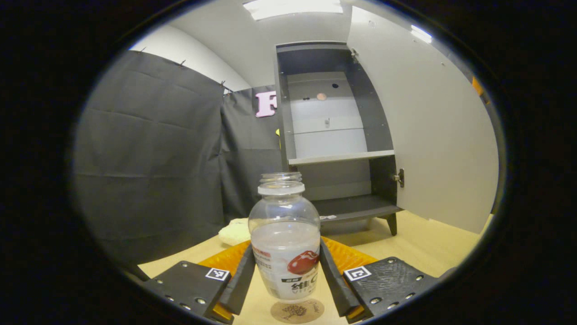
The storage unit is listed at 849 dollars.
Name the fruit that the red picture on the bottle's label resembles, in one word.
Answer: Cherry
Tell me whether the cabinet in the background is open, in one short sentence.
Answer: Yes, the cabinet is open.
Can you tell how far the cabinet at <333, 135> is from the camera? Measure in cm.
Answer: 69.5 centimeters
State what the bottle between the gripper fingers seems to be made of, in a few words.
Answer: Clear plastic
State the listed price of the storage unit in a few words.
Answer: 849 dollars
